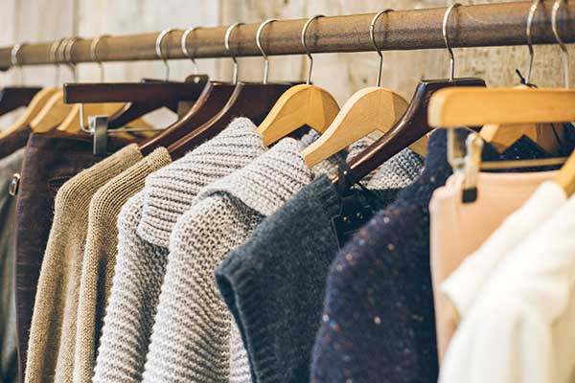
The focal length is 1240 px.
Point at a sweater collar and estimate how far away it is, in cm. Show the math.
Position in the image: (194, 178)
Endpoints: (137, 229), (254, 124)
Apparent span = √((254 - 137)² + (229 - 124)²) = 157 px
Actual span ≈ 21.3 cm
Distance = focal length · actual span / apparent span = 1240 · 21.3 / 157 = 168.2 cm
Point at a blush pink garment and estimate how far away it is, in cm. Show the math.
Position in the image: (470, 229)
Endpoints: (439, 357), (500, 173)
Apparent span = √((500 - 439)² + (357 - 173)²) = 194 px
Actual span ≈ 21.0 cm
Distance = focal length · actual span / apparent span = 1240 · 21.0 / 194 = 134.2 cm
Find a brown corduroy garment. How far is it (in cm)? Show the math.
Position in the image: (39, 212)
Endpoints: (20, 376), (62, 133)
Apparent span = √((62 - 20)² + (376 - 133)²) = 247 px
Actual span ≈ 38.5 cm
Distance = focal length · actual span / apparent span = 1240 · 38.5 / 247 = 193.3 cm
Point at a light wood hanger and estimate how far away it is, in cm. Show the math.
Position in the image: (359, 115)
Endpoints: (310, 167), (390, 10)
Apparent span = √((390 - 310)² + (167 - 10)²) = 176 px
Actual span ≈ 24.7 cm
Distance = focal length · actual span / apparent span = 1240 · 24.7 / 176 = 174.0 cm
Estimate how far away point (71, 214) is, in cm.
184.2
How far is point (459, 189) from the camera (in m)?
1.34
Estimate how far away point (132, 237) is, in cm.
167.8
